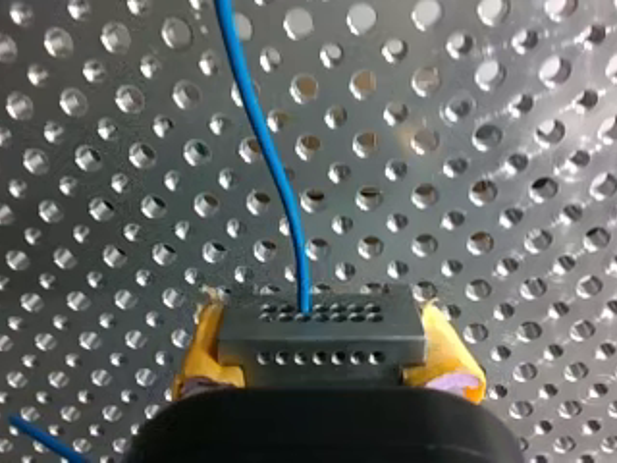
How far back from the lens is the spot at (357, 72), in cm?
19.2 centimetres.
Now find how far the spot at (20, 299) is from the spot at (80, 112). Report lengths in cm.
8.8 centimetres.
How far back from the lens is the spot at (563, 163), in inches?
7.8 inches.
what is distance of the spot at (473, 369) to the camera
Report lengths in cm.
11.5 centimetres.
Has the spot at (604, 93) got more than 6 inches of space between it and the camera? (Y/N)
Y.
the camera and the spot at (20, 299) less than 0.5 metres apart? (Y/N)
Y.
